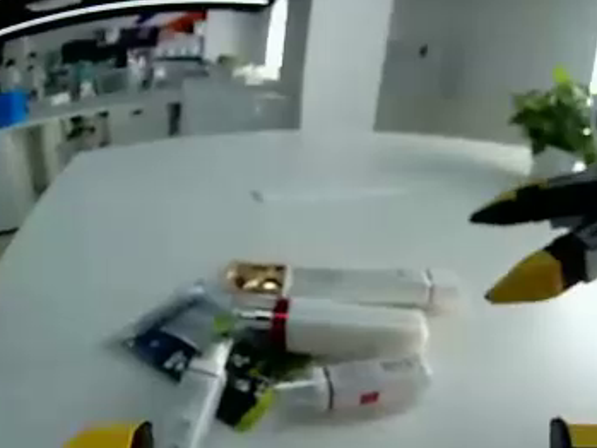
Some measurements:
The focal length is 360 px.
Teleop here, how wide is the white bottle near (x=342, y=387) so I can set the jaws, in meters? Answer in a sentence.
Measured across, the white bottle near (x=342, y=387) comes to 0.035 meters.
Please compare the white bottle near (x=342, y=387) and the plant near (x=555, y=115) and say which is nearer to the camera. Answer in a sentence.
Comparing how far the white bottle near (x=342, y=387) and the plant near (x=555, y=115) are from the camera, the nearer is the white bottle.
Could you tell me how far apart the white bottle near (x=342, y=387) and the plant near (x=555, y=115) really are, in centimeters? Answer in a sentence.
The distance of the white bottle near (x=342, y=387) from the plant near (x=555, y=115) is about 100.0 centimeters.
